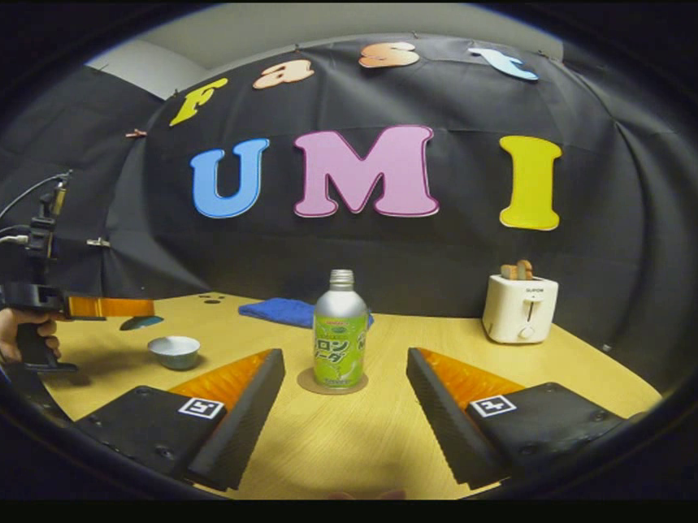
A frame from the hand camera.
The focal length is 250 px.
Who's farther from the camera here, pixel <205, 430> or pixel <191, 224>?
pixel <191, 224>

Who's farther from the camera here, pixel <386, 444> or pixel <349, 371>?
pixel <349, 371>

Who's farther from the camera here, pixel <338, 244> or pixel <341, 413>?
pixel <338, 244>

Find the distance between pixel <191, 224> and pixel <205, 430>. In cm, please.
87.6 centimetres

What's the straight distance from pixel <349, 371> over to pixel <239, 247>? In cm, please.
59.9 centimetres

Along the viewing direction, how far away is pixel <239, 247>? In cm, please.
72.2 centimetres

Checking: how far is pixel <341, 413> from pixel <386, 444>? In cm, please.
7.6 centimetres

